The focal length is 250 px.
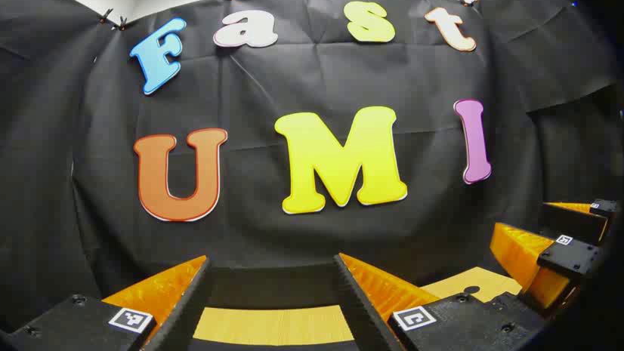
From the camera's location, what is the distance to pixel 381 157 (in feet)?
2.25

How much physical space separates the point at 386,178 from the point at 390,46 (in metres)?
0.56

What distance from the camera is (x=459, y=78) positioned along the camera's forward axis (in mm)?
742

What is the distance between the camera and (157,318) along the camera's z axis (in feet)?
0.22

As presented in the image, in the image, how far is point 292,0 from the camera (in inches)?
31.44

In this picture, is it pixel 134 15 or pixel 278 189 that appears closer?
pixel 278 189

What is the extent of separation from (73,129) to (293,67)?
35.07 inches

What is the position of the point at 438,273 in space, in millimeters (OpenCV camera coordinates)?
(470, 403, 726)

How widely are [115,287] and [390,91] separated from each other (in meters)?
1.26

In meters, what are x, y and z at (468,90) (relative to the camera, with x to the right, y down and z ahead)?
(0.619, -0.352, 0.739)

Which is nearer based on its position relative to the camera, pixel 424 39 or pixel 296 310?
pixel 296 310

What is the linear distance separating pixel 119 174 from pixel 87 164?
16.1 centimetres

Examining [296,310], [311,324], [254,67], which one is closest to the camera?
[311,324]

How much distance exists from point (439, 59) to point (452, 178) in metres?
0.52

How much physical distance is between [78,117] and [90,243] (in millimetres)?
569

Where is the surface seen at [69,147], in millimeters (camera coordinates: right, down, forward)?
(-889, -102, 548)

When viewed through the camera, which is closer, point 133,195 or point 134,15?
point 133,195

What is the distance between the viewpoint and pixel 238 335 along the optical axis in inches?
18.73

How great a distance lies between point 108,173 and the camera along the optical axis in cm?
61.4

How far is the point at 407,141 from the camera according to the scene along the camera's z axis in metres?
0.70

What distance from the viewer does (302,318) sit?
581mm

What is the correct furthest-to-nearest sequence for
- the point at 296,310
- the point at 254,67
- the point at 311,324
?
1. the point at 254,67
2. the point at 296,310
3. the point at 311,324

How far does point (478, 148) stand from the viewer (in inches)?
28.11
